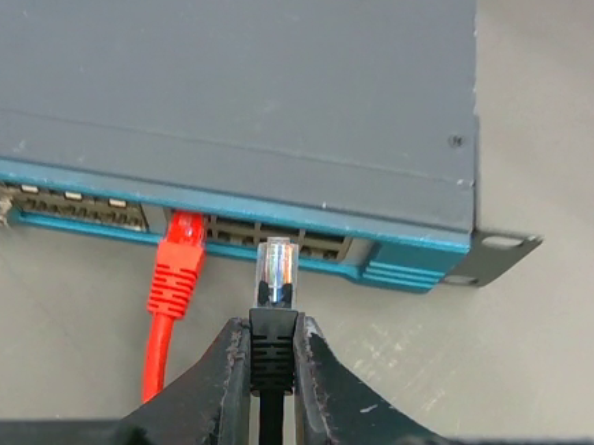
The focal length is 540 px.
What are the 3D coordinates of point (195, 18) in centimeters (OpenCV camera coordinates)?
(-3.5, -7.0, 18.7)

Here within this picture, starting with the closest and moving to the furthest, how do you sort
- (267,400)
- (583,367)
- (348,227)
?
(267,400) → (348,227) → (583,367)

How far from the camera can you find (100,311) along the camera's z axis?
0.589 feet

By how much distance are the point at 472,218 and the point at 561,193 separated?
7.8 centimetres

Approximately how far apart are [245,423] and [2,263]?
123 mm

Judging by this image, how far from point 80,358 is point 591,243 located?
193 mm

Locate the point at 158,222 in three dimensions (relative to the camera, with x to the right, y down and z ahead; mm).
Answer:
(-45, 0, 170)

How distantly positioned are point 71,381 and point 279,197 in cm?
9.1

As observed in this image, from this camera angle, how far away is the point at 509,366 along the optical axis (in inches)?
7.30

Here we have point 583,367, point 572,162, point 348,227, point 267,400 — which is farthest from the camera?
point 572,162

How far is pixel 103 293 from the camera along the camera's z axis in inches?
7.18

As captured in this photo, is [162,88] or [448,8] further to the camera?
[448,8]

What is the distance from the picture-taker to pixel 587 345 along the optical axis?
0.191 meters

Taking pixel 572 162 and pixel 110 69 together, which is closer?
pixel 110 69

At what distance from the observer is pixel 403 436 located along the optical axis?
0.034 meters

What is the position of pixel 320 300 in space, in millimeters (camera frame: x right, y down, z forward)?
(8, 28, 189)

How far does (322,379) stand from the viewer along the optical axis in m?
0.096

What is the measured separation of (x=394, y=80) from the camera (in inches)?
7.21

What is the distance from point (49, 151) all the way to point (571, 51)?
22.7 centimetres

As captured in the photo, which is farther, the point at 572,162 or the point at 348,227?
the point at 572,162

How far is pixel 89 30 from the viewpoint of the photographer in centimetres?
18.1

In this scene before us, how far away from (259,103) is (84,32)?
0.065 metres

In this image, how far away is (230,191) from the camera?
15.8cm
